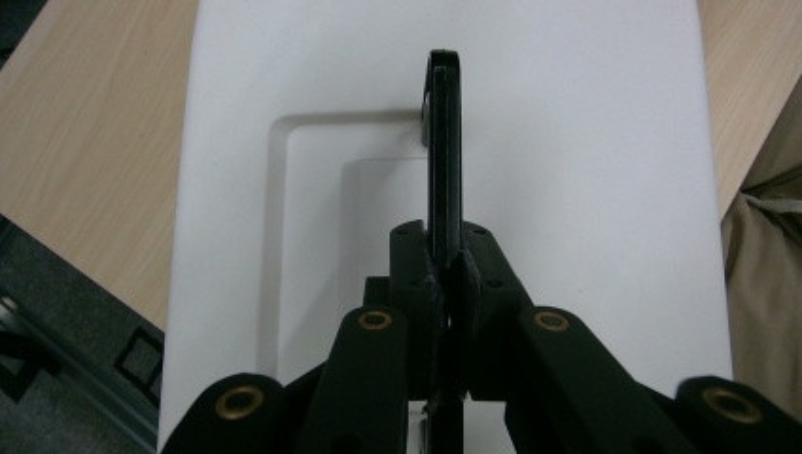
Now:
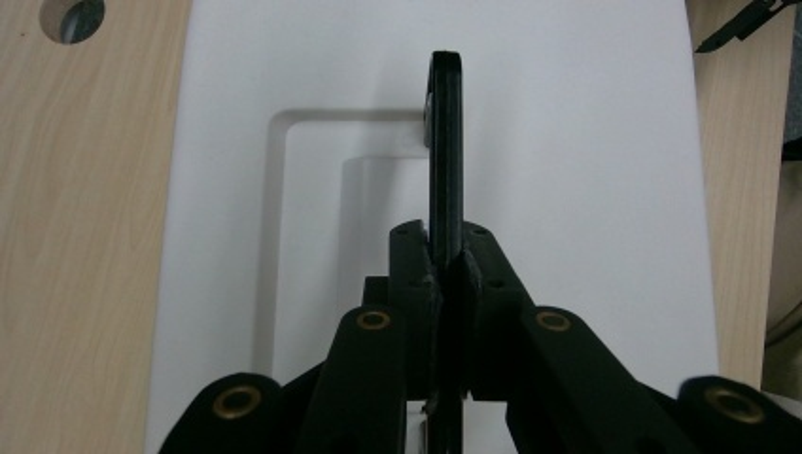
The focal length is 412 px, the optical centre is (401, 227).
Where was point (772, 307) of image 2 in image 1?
out of view
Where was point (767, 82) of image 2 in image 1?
out of view
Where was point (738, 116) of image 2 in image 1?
out of view
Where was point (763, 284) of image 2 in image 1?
out of view
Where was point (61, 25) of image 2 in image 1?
out of view
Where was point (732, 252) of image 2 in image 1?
out of view
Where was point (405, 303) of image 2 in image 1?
on the gripper
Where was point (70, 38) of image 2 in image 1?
out of view
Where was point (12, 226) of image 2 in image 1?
out of view
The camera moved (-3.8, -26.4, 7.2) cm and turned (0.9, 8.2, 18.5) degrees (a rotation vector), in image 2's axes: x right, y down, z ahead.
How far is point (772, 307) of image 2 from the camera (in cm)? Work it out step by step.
Match in image 1: out of view, so can't triangulate
Depth by eye ≈ 36.1 cm
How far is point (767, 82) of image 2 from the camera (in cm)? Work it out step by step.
Match in image 1: out of view, so can't triangulate
Depth by eye ≈ 28.0 cm
